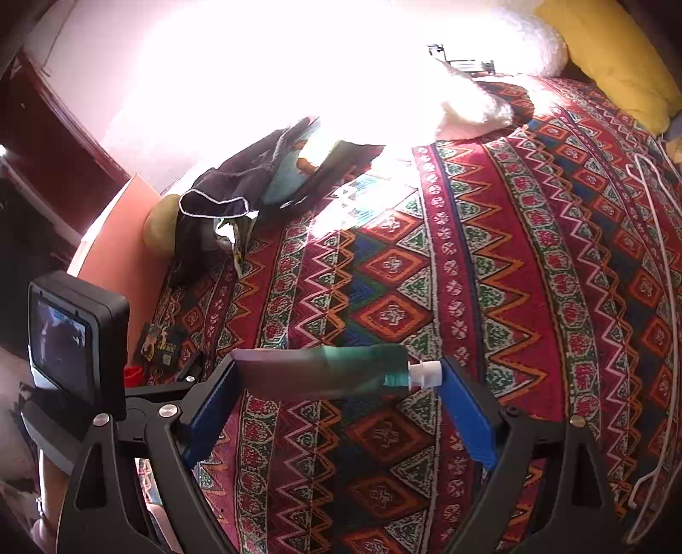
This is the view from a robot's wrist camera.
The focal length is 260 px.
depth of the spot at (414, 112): 18.5 cm
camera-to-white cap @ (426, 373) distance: 10.4 cm
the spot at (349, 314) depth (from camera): 18.4 cm
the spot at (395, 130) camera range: 20.1 cm
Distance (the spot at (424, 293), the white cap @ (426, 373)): 7.3 cm
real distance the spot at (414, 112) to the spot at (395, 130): 2.5 cm
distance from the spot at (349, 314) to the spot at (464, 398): 11.2 cm
